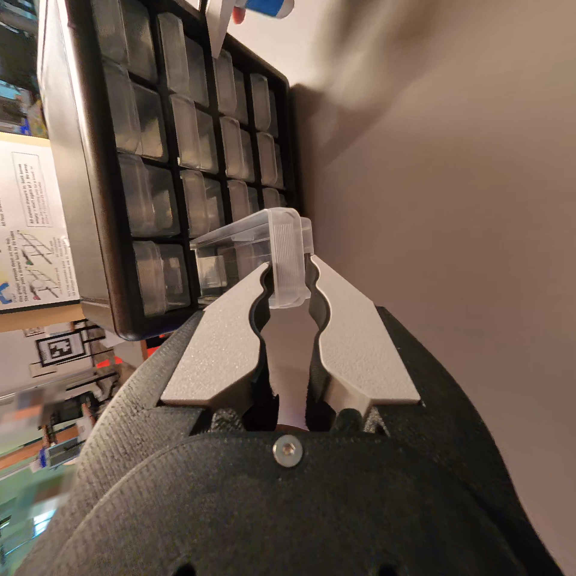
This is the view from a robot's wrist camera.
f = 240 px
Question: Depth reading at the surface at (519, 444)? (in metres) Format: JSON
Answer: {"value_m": 0.199}

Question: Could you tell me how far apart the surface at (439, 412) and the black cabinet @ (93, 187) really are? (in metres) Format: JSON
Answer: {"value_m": 0.212}

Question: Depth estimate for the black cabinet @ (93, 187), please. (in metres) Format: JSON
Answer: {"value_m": 0.155}

